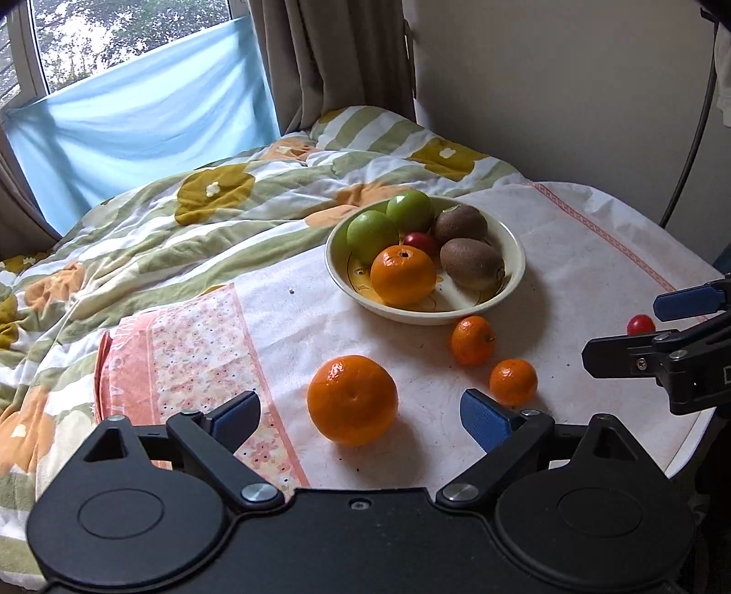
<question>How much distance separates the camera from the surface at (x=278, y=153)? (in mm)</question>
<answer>1034</answer>
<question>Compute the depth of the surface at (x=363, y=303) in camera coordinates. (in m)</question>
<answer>0.282</answer>
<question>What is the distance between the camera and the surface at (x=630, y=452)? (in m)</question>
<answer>0.067</answer>
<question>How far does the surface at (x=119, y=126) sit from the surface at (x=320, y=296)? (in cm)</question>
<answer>138.9</answer>
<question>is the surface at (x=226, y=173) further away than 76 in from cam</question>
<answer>No.</answer>
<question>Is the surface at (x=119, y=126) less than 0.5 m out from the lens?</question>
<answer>No.</answer>
